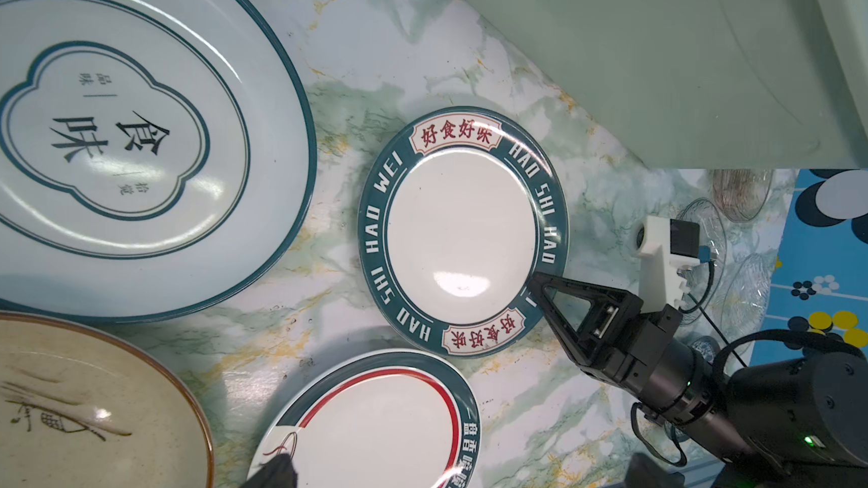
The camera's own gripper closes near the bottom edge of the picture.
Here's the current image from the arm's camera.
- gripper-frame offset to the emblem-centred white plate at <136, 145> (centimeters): 16.8 left, 6.7 up, 12.8 forward
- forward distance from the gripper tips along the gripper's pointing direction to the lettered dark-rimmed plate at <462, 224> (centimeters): 21.0
